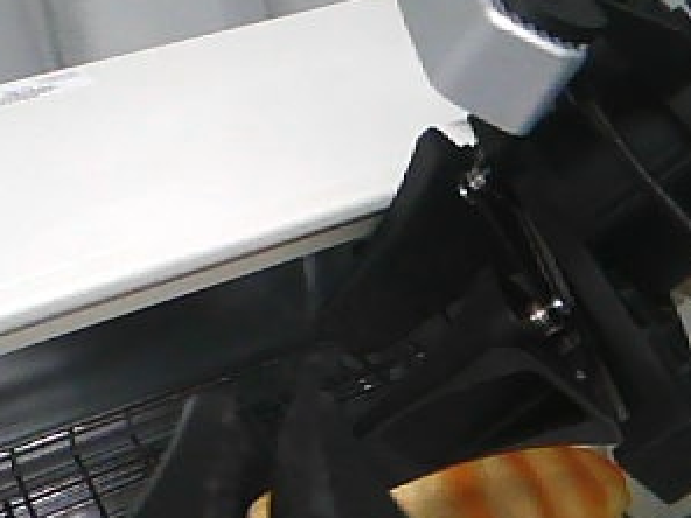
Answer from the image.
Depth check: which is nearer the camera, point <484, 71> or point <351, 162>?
point <484, 71>
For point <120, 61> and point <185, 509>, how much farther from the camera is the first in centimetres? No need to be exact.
roughly 39cm
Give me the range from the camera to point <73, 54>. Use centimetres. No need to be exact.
roughly 64cm
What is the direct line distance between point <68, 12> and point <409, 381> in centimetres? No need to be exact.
roughly 41cm
